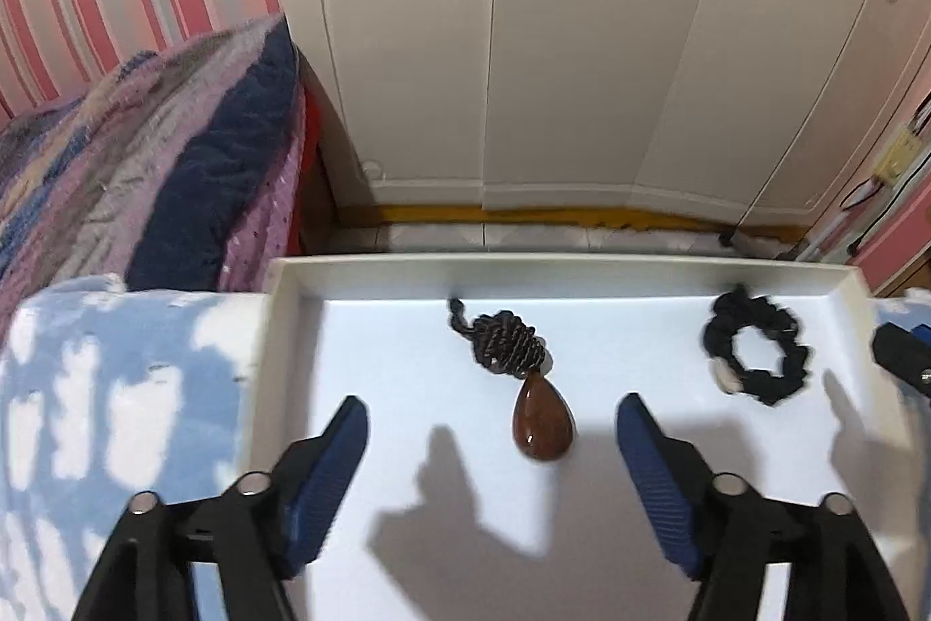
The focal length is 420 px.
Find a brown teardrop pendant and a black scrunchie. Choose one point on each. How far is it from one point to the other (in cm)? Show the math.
Brown teardrop pendant: at (540, 415), depth ~ 16.1 cm
Black scrunchie: at (734, 312), depth ~ 18.4 cm
Offset in the image plane ~ 11.0 cm
Depth offset = 18.4 - 16.1 = 2.3 cm
Distance = sqrt(offset in the image plane**2 + depth offset**2) = sqrt(11.0**2 + 2.3**2) = 11.2 cm
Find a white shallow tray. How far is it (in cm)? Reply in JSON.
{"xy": [491, 595], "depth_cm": 13.3}
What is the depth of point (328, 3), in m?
0.585
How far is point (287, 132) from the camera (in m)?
0.643
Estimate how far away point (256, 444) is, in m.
0.128
